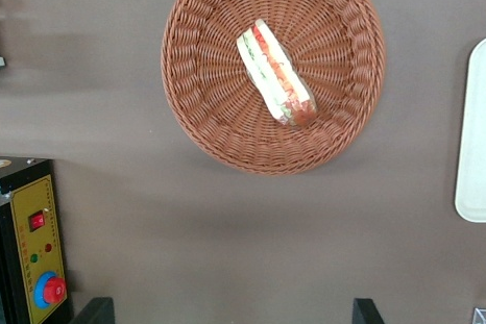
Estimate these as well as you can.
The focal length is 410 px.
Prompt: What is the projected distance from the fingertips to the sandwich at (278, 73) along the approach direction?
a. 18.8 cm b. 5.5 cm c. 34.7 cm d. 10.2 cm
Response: c

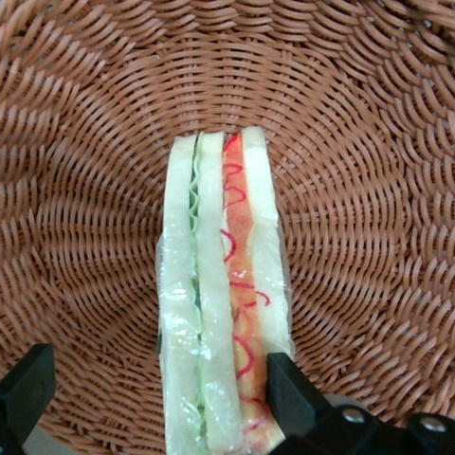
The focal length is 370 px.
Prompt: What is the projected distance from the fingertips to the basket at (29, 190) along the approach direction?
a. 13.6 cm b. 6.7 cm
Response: b

